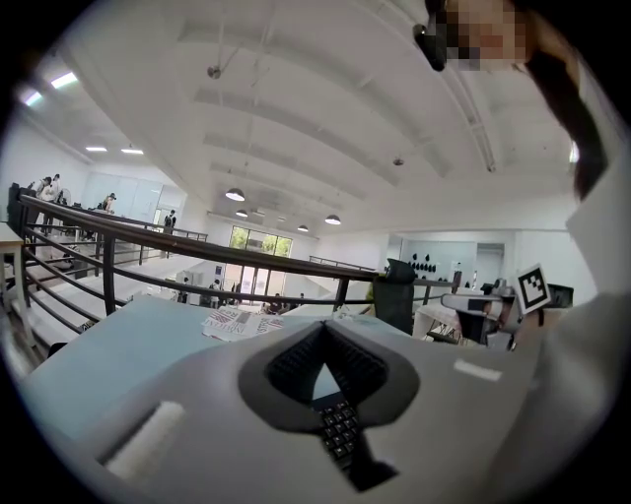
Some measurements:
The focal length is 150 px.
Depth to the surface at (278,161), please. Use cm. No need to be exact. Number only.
370
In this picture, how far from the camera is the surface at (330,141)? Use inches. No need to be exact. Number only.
114
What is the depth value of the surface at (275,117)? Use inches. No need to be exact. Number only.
93
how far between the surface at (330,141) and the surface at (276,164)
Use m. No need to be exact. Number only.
1.69
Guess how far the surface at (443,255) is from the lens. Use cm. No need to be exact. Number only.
412
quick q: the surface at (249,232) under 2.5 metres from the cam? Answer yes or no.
No.
